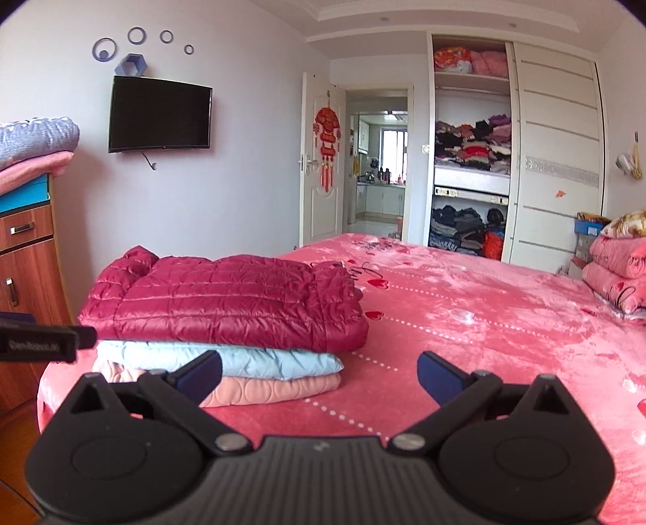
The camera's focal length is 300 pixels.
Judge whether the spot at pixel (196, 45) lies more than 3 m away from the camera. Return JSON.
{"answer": false}
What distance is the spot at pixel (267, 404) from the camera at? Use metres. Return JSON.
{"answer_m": 0.45}
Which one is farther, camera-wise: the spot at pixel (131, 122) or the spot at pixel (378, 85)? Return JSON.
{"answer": "spot at pixel (378, 85)"}
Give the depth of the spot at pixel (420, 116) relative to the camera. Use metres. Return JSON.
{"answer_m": 2.25}
